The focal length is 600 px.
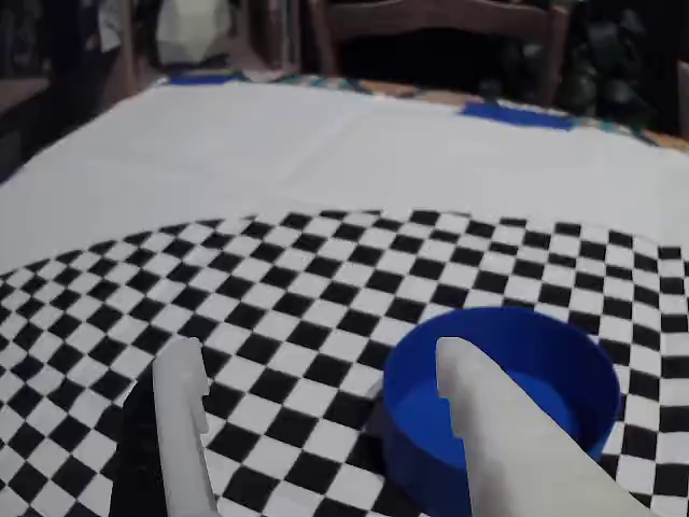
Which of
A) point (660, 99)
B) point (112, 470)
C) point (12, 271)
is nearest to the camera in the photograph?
point (112, 470)

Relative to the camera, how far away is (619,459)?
0.780 feet

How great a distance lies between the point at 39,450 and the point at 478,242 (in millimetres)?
304

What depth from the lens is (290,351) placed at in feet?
0.99

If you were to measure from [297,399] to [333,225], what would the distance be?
159 mm

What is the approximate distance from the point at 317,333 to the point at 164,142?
0.32 meters

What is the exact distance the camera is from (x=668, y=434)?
0.811 feet

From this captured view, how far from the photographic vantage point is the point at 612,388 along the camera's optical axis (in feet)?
0.75

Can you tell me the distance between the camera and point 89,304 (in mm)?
329

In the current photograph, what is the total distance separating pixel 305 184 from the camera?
1.493ft

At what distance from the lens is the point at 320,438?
0.26m

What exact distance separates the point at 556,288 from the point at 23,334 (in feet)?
1.10

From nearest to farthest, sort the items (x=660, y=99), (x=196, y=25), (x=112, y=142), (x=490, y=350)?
(x=490, y=350) < (x=112, y=142) < (x=660, y=99) < (x=196, y=25)

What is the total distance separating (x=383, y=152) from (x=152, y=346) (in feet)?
0.91

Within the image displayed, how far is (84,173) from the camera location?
19.05 inches

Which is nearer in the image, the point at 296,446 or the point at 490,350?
the point at 296,446

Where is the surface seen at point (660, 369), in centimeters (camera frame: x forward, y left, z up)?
(28.6, -15.0, -6.4)

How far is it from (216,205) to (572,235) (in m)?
0.26

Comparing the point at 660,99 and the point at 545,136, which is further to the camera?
the point at 660,99

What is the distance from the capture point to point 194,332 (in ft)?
1.02

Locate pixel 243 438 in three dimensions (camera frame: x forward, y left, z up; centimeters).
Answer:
(25.3, 6.6, -8.5)

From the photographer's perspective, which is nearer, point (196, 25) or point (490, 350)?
point (490, 350)

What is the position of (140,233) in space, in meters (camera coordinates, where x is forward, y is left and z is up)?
(0.397, 0.180, 0.015)
